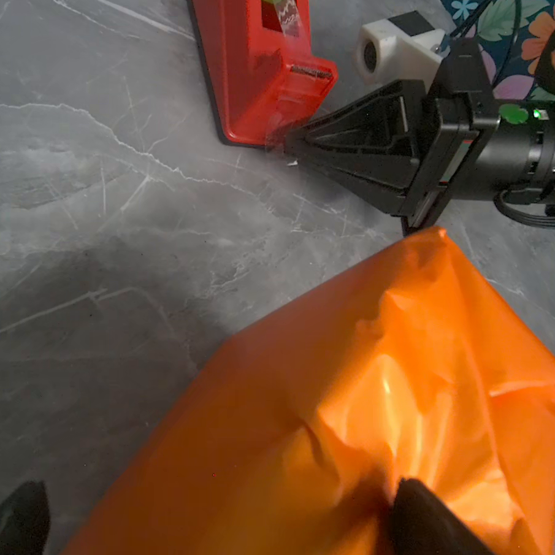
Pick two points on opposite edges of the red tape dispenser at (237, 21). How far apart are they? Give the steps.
Actual size ≈ 7.7 cm
Edge pixels: (196, 32), (307, 3)
Size in pixels = √((307 - 196)² + (32 - 3)²) = 115 px
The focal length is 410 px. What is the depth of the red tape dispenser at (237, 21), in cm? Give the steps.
Distance from the camera = focal length × actual size / size in pixels = 410 × 7.7 / 115 = 27.5 cm
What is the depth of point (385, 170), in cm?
23.5
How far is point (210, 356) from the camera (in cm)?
21.9
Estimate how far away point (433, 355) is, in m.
0.10
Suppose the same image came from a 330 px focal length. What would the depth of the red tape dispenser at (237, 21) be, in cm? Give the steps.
Distance from the camera = focal length × actual size / size in pixels = 330 × 7.7 / 115 = 22.1 cm
